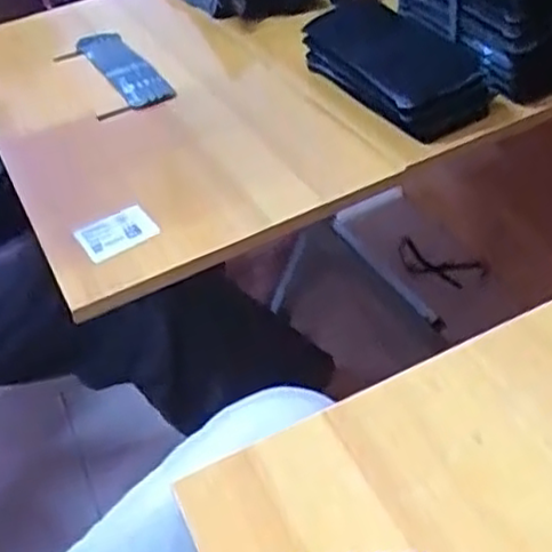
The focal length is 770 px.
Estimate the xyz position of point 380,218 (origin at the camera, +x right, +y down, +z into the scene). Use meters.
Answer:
(0.175, -0.097, 1.294)

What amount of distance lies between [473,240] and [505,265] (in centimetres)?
7.0

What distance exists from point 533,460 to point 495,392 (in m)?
0.045

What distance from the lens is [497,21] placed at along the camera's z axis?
0.708 m

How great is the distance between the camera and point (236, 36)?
0.908 metres

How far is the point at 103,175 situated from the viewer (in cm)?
81.3

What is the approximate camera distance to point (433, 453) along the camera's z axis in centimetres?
43.7

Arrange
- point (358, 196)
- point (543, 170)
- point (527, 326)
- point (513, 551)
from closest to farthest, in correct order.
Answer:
point (513, 551), point (527, 326), point (358, 196), point (543, 170)

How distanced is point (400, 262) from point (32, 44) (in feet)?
2.268

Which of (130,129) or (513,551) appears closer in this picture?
(513,551)

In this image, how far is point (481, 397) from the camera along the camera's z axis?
1.515ft

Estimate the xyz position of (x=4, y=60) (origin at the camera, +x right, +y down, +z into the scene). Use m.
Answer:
(-0.371, -0.295, 1.032)

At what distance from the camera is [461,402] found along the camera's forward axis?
0.459 m

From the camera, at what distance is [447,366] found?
1.585 ft

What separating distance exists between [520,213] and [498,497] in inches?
36.77

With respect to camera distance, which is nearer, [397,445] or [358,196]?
[397,445]

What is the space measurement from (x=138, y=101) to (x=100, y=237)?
0.833ft

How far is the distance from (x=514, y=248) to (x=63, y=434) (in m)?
0.776

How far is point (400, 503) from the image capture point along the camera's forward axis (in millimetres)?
420

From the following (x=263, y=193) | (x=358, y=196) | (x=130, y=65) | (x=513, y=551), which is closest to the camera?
(x=513, y=551)

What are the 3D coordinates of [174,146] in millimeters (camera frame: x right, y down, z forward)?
(-108, -138, 810)

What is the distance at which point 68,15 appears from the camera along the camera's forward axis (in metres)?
1.006

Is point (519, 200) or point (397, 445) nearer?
point (397, 445)
